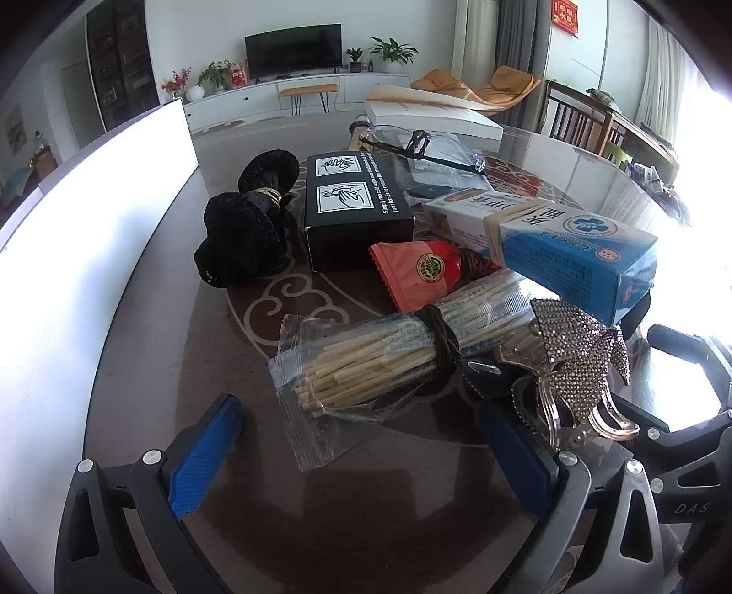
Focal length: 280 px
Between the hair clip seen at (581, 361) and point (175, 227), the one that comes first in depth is the hair clip seen at (581, 361).
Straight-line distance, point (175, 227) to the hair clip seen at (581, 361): 28 cm.
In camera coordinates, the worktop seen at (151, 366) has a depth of 12 cm.
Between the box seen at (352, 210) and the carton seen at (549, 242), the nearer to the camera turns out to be the carton.
